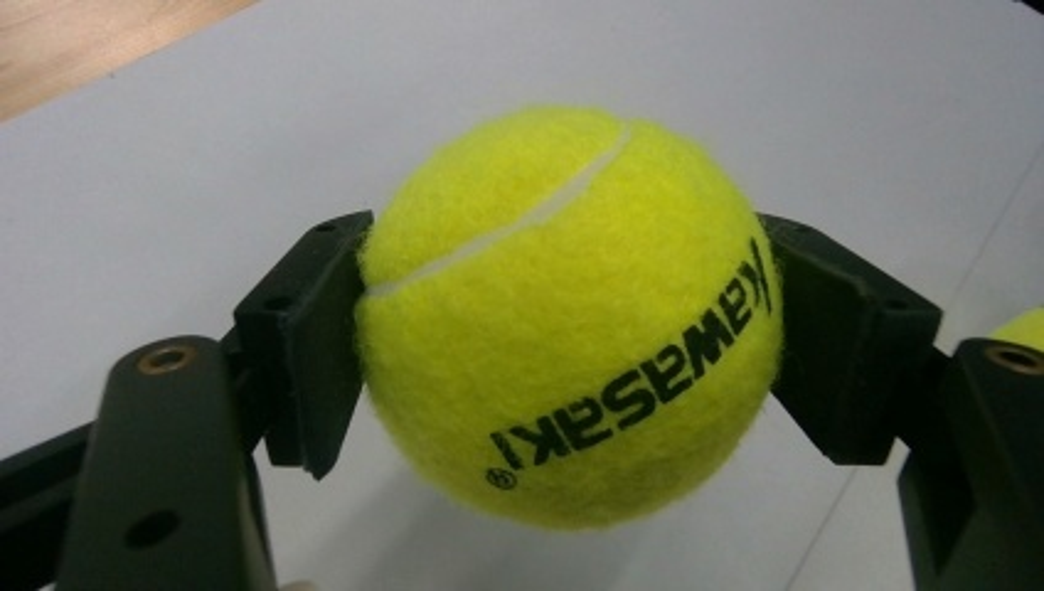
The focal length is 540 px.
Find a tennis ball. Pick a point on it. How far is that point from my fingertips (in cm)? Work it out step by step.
Where the fingertips would meet: at (545, 272), depth ≈ 10.8 cm
Tennis ball: at (570, 323), depth ≈ 7.3 cm
Forward = object depth − fingertip depth = 7.3 − 10.8 = -3.5 cm
Right of the fingertips ≈ 0.2 cm
Down from the fingertips ≈ 0.8 cm
Straight-line distance = √(forward² + right² + down²) = √((-3.5)² + 0.2² + 0.8²) = 3.6 cm
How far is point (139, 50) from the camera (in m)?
0.241
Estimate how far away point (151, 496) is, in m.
0.052
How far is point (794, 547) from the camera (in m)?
0.165
